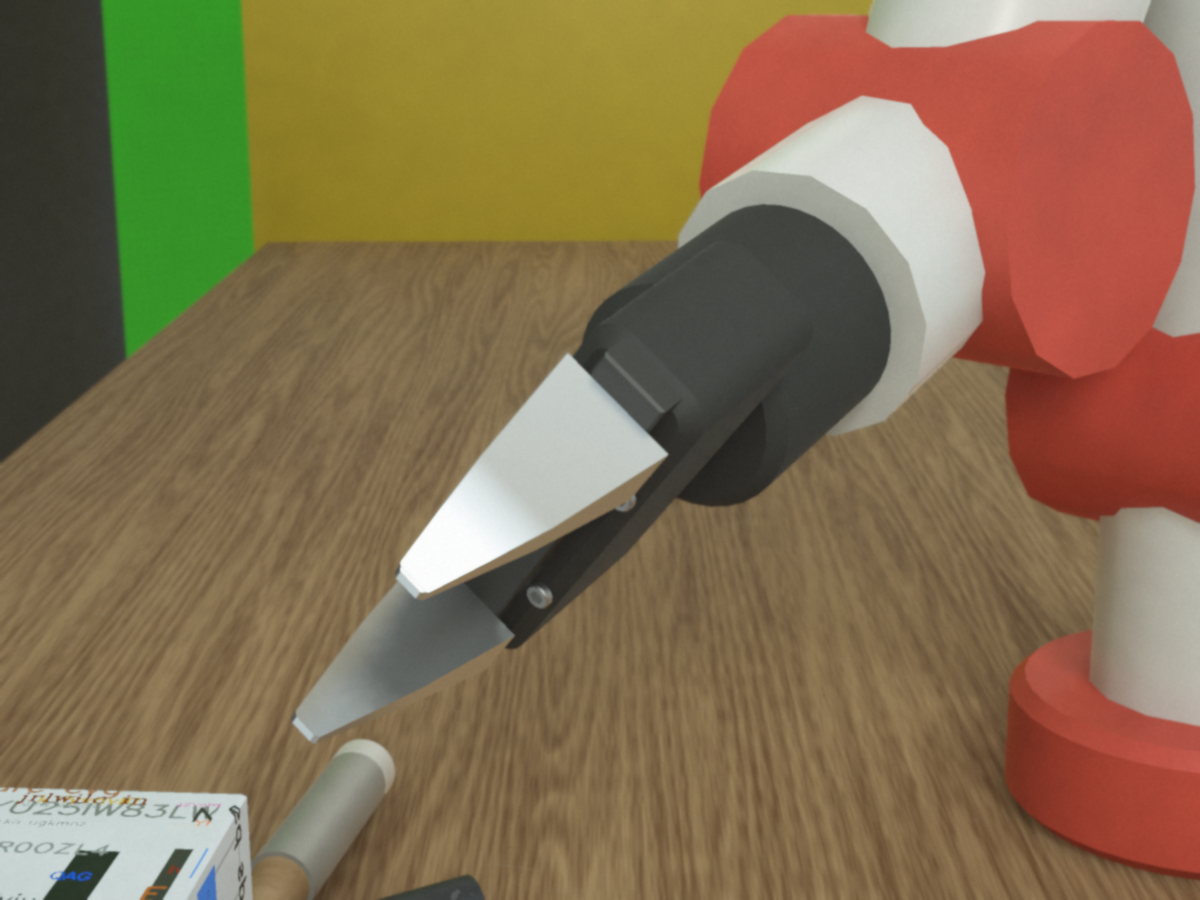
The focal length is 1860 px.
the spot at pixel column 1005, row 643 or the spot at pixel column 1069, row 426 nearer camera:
The spot at pixel column 1069, row 426.
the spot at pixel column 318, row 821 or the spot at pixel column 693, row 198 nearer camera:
The spot at pixel column 318, row 821.
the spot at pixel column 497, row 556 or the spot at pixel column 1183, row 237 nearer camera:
The spot at pixel column 497, row 556.
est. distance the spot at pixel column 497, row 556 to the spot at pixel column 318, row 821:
21 cm.
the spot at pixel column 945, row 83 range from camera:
40 cm.
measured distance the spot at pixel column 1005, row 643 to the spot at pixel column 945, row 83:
29 cm.
